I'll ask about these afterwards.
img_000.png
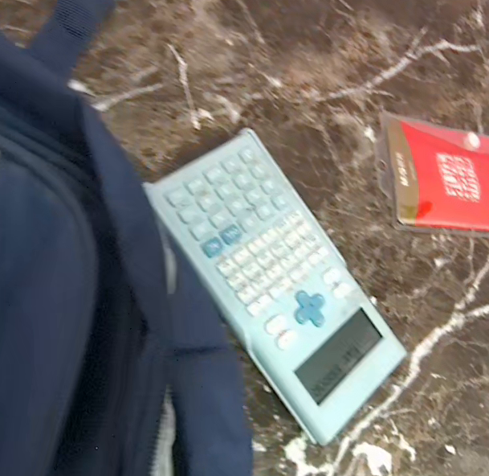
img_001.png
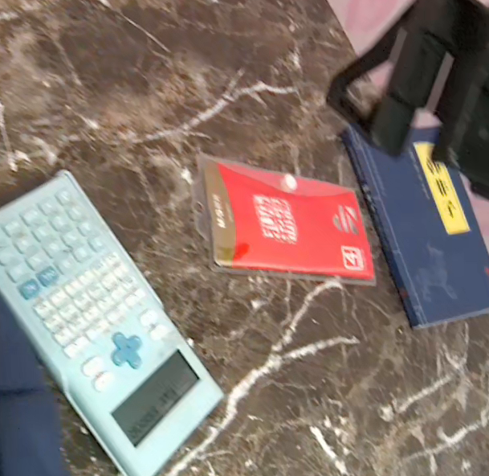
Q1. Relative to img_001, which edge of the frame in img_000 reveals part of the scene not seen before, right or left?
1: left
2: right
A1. 1

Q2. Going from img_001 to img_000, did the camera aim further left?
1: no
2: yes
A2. 2

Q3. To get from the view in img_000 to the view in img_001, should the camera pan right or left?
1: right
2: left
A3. 1

